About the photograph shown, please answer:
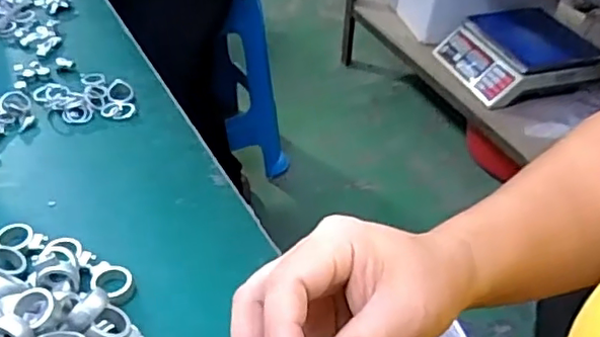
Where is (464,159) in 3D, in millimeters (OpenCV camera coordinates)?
(416, -18, 1615)

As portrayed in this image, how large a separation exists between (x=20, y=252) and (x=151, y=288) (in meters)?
0.09

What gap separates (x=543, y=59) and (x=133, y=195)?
46.99 inches

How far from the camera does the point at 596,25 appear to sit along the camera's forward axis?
1556mm

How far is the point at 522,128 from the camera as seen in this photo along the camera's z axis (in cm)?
141.3

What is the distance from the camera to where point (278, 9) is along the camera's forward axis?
80.95 inches

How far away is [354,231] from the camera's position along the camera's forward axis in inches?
10.73

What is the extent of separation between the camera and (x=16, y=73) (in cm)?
56.5

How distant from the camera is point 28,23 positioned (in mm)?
652

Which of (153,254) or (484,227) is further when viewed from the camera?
(153,254)

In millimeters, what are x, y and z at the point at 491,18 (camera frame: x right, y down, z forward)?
(452, -354, 1559)

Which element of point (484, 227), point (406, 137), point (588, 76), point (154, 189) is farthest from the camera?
point (406, 137)

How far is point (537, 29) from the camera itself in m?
1.53

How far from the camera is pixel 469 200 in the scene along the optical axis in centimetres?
151.6

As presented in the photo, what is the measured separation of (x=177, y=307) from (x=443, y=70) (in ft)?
4.28

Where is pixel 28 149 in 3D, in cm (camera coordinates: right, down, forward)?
(-22.5, -1.6, 49.0)

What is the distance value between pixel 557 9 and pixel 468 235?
57.56 inches

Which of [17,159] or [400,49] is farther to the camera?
[400,49]

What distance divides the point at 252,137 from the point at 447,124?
1.682 feet

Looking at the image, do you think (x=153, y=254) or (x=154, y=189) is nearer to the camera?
(x=153, y=254)

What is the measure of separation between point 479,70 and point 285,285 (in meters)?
1.33

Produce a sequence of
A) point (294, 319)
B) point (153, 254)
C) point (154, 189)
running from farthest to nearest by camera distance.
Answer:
point (154, 189)
point (153, 254)
point (294, 319)

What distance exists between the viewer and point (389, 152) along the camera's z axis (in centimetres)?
155.1
